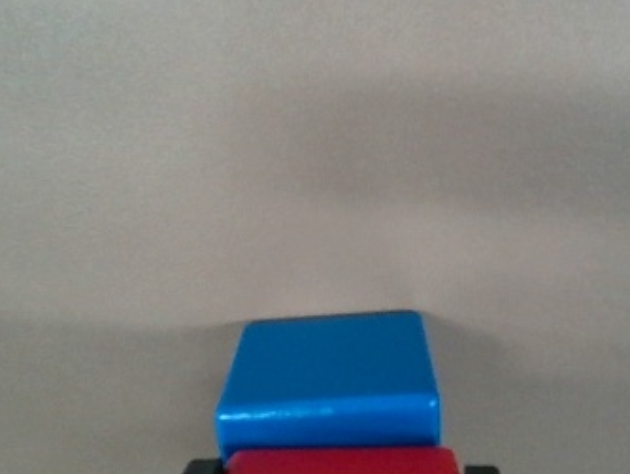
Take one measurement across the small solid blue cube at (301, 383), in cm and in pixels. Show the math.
Physical size ≈ 4.7 cm
Edges: (225, 388), (434, 377)
Apparent size = √((434 - 225)² + (388 - 377)²) = 209 px
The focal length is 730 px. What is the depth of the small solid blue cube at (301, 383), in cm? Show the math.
Depth = focal length · physical size / apparent size = 730 · 4.7 / 209 = 16.4 cm
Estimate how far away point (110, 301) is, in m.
0.196
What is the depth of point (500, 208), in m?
0.194
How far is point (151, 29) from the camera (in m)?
0.176
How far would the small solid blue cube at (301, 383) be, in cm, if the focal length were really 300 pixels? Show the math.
Depth = focal length · physical size / apparent size = 300 · 4.7 / 209 = 6.7 cm
